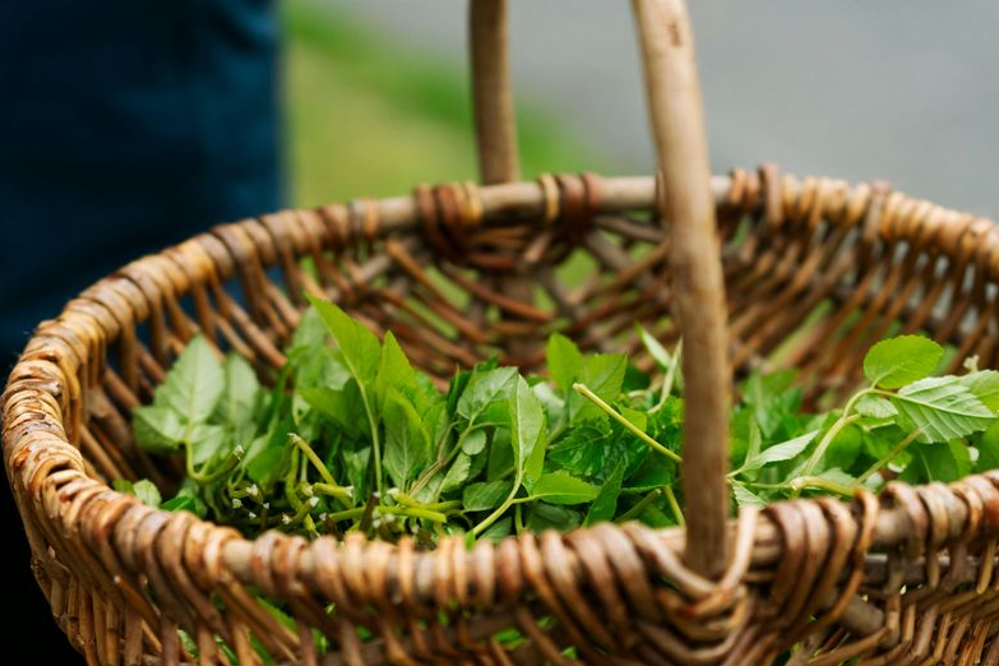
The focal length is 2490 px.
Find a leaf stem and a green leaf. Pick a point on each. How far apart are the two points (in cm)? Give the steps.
Leaf stem: at (624, 421), depth: about 77.5 cm
Green leaf: at (527, 431), depth: about 78.1 cm
Gap in the image plane: about 3.0 cm
Depth gap = 78.1 - 77.5 = 0.6 cm
Total distance = sqrt(gap in the image plane^2 + depth gap^2) = sqrt(3.0^2 + 0.6^2) = 3.1 cm
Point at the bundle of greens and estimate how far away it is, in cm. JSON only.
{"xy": [537, 436], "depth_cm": 77.9}
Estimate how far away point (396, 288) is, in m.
0.939
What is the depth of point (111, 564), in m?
0.713
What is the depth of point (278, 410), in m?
0.874
